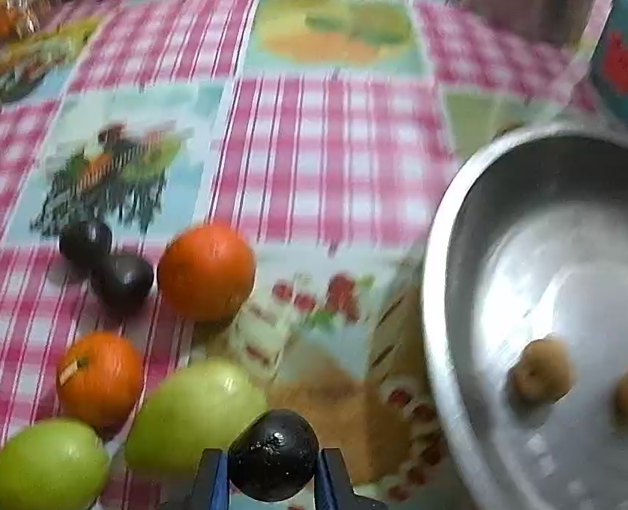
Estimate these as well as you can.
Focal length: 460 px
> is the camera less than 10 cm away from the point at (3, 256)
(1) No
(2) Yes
1
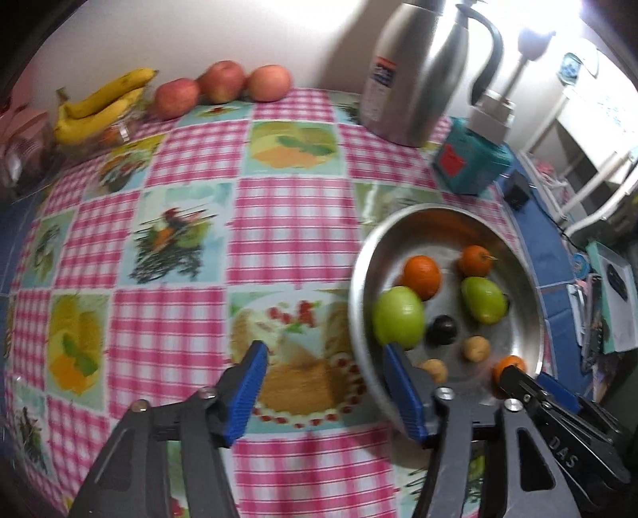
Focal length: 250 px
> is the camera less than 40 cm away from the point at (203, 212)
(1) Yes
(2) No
1
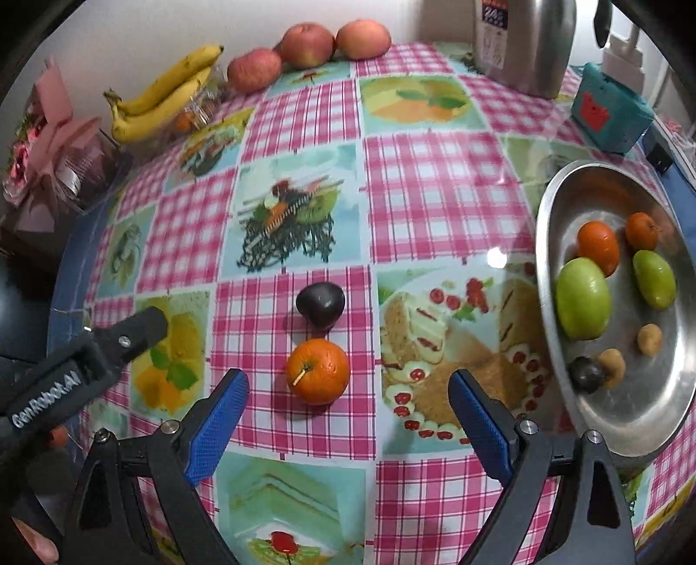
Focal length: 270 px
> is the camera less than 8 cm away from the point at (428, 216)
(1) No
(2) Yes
1
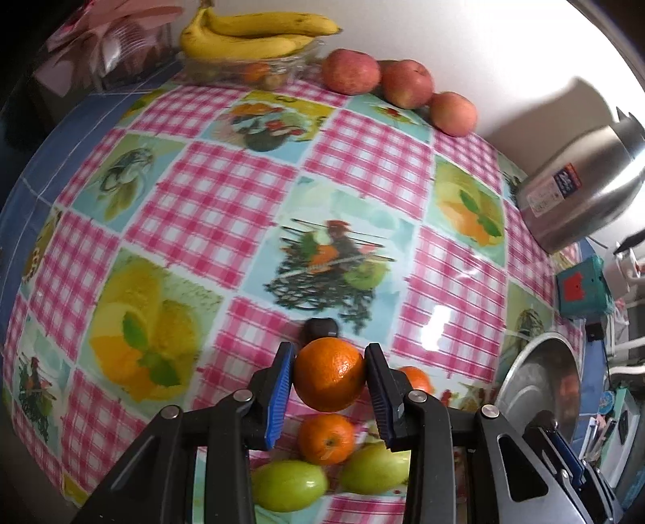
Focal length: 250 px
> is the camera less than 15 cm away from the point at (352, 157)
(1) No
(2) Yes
1
